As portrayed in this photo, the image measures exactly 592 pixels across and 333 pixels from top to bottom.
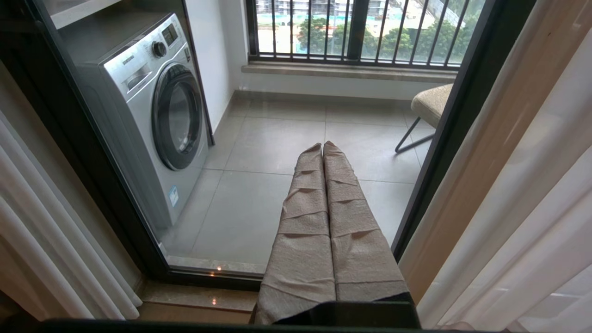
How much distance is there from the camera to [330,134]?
1.715 meters

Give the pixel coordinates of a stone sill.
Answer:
(194, 295)

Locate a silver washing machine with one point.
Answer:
(153,114)
